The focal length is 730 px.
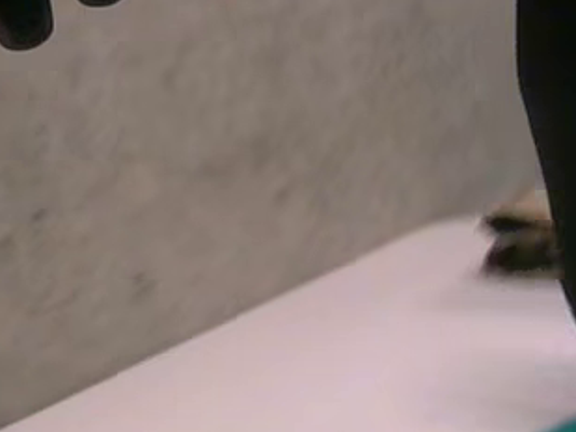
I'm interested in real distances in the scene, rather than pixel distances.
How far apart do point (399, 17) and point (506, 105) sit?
0.798 feet

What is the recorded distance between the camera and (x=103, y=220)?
2.252 ft

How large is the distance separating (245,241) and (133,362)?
18.0 cm

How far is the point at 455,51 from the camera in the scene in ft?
3.37

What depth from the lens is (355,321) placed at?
655 millimetres

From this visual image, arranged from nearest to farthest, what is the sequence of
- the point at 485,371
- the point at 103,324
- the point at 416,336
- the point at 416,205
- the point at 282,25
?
the point at 485,371 < the point at 416,336 < the point at 103,324 < the point at 282,25 < the point at 416,205

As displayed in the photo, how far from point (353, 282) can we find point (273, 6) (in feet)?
1.04

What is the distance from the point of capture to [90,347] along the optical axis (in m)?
0.67

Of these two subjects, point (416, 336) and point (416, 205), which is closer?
point (416, 336)

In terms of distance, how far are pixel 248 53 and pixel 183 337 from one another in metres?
0.31

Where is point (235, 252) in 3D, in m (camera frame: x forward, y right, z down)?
(0.782, -0.057, 0.039)

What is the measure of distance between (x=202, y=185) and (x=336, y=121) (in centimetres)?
20.6

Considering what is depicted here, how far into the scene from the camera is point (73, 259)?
66.6cm

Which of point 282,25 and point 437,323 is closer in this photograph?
point 437,323

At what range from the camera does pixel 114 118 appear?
0.70m

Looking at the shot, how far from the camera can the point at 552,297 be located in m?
0.58

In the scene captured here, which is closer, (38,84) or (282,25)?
(38,84)

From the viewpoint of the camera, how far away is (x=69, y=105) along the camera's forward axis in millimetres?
669

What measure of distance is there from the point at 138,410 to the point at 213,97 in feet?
1.13

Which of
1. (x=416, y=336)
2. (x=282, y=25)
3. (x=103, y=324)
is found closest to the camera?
(x=416, y=336)

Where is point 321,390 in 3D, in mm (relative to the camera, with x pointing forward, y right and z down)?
(520, 24, 125)

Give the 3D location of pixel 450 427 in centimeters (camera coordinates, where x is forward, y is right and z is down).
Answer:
(42.4, 9.3, 12.3)

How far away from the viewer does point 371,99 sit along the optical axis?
0.92 metres
